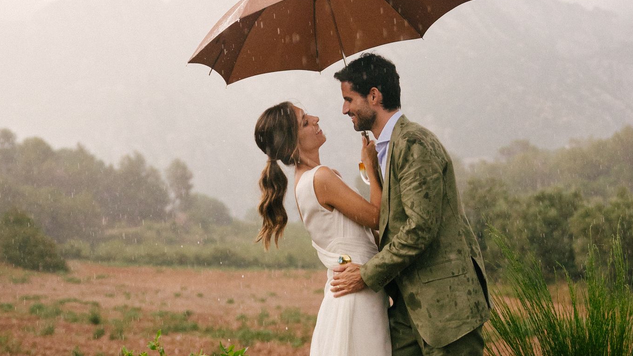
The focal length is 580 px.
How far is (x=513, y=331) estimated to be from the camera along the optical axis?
289 centimetres

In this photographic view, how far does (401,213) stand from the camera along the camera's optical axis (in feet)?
7.41

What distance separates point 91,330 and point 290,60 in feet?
34.6

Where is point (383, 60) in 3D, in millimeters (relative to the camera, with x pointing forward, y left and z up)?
(2351, -265, 472)

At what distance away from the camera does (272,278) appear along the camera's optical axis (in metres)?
17.8

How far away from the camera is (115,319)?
12845mm

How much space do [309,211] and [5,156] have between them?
2934 centimetres

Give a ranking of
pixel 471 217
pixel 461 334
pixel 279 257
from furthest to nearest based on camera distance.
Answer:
pixel 279 257 → pixel 471 217 → pixel 461 334

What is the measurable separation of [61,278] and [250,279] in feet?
17.7

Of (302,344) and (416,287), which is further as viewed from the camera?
(302,344)

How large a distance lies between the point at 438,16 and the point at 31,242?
16.2 meters

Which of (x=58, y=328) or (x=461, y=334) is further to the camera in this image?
(x=58, y=328)

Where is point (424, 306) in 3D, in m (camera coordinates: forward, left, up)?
(2.22, -0.40, -0.48)

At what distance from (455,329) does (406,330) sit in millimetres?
305

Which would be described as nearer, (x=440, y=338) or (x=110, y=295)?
(x=440, y=338)

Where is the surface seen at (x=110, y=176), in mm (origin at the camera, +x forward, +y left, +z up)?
(29269, 10601, 70)

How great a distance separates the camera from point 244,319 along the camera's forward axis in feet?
42.0

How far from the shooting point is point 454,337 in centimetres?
217

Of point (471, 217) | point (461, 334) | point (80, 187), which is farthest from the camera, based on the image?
point (80, 187)

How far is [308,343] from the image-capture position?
412 inches

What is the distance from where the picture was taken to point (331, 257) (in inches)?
98.9

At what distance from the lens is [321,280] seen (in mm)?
17671

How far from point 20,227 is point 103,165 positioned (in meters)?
15.4
